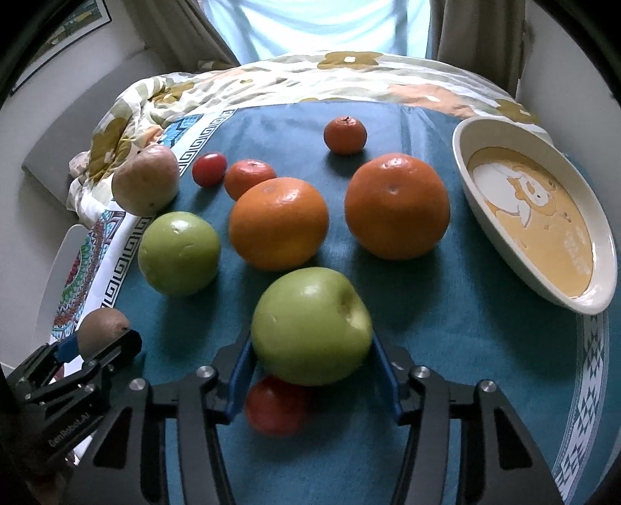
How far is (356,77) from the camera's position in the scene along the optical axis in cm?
63.5

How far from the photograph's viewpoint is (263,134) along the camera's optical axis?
0.737 ft

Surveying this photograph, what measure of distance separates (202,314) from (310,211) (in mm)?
95

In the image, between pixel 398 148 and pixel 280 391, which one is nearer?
pixel 280 391

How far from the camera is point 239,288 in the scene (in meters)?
0.147

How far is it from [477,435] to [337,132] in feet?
0.674

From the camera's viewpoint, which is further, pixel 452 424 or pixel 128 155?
pixel 128 155

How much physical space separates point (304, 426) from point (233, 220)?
0.117 m

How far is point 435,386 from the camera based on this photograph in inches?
2.56

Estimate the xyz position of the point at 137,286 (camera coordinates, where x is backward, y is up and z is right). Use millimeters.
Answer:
(-163, -19, -148)

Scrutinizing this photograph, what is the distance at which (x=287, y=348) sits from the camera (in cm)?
8.6

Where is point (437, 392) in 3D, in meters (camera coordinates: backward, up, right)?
(-0.062, -0.042, 0.042)

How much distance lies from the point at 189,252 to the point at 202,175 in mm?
99

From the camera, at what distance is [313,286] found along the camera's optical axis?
0.310ft

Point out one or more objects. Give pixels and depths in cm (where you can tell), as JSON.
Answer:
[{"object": "green apple", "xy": [312, 324], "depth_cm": 8.6}, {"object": "red tomato", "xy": [278, 406], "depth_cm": 9.2}, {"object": "cream oval dish", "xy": [605, 272]}, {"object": "small tomato", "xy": [208, 168], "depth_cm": 18.1}, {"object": "curtain", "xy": [318, 27]}]

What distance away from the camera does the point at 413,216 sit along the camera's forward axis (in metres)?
0.104

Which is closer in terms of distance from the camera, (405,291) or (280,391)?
(280,391)

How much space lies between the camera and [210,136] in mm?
247
